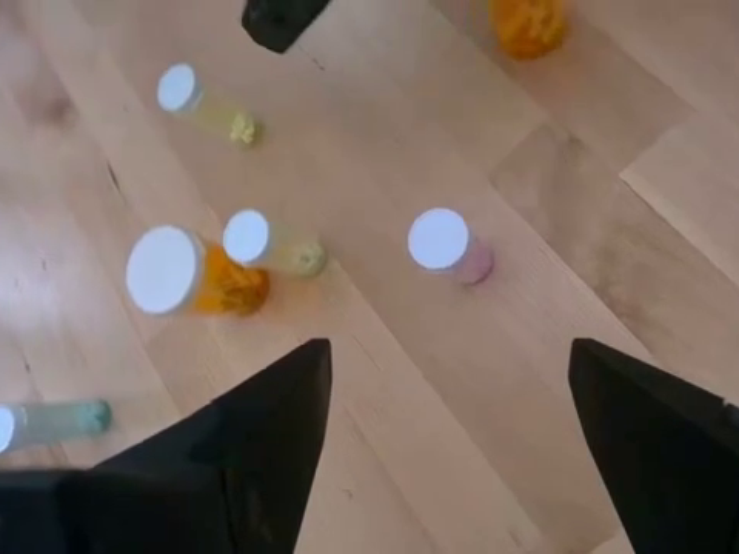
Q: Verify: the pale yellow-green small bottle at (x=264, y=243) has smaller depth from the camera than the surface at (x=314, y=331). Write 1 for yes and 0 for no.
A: 1
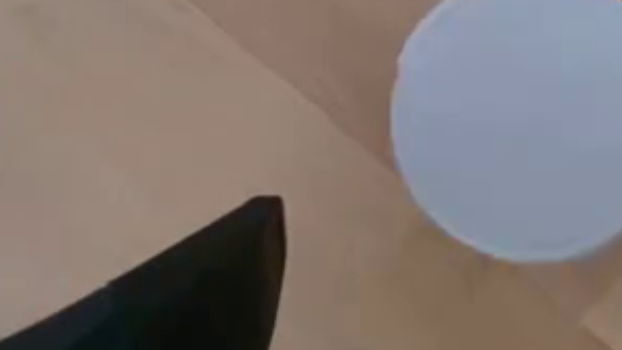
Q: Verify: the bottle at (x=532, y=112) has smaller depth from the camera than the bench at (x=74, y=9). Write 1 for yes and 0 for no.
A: 1
